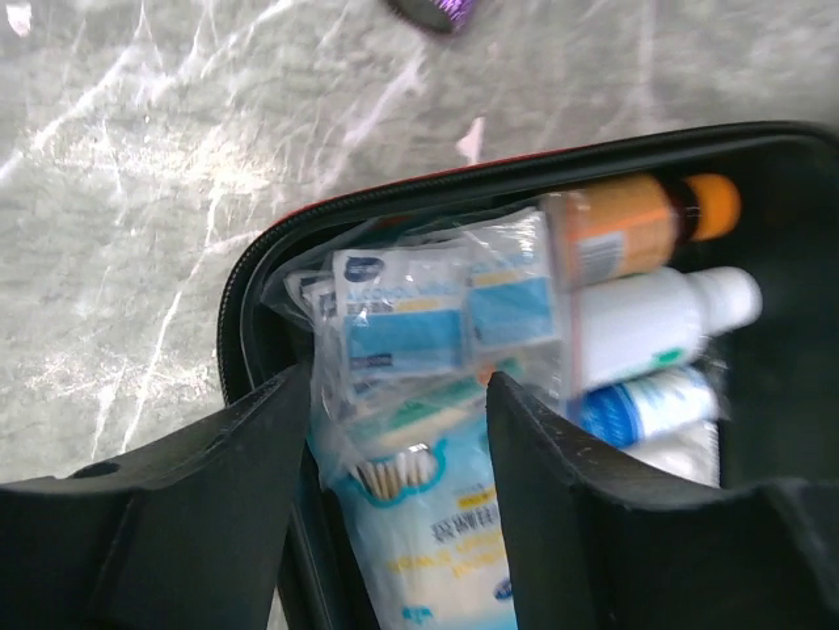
From the viewpoint of this photo, the white bottle at <648, 322> is 20.9 cm away.
The physical width of the white bottle at <648, 322> comes out to 3.9 cm.
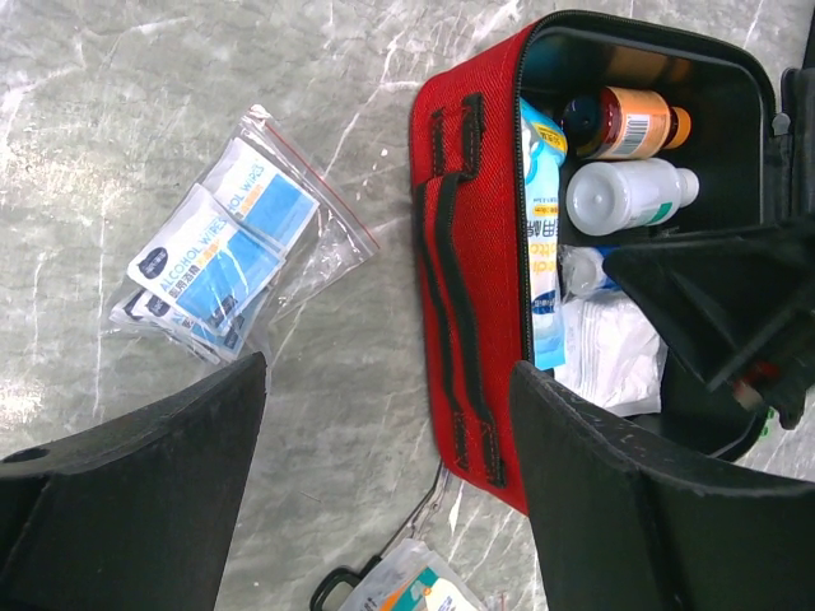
From the viewpoint of this photo, the orange cap at <683, 120> is 33.5 cm away.
